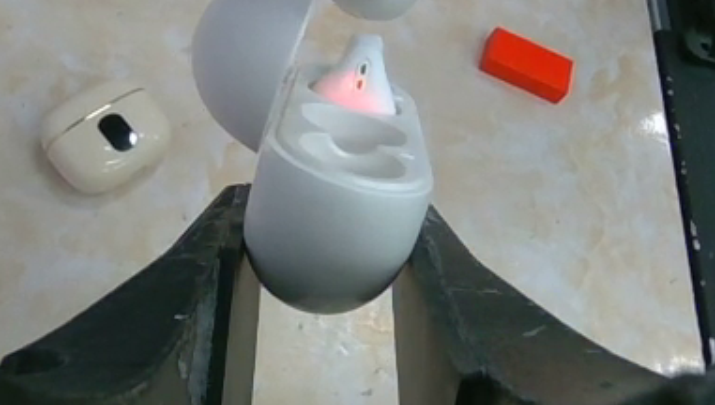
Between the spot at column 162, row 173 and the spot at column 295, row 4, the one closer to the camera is the spot at column 295, row 4.
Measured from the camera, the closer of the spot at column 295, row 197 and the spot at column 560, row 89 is the spot at column 295, row 197.
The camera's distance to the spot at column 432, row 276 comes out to 10.3 cm.
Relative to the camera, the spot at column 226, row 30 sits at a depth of 10.3 cm.
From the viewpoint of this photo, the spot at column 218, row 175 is 38.5 cm away.
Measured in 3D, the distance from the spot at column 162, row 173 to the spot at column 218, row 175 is 2.7 cm.
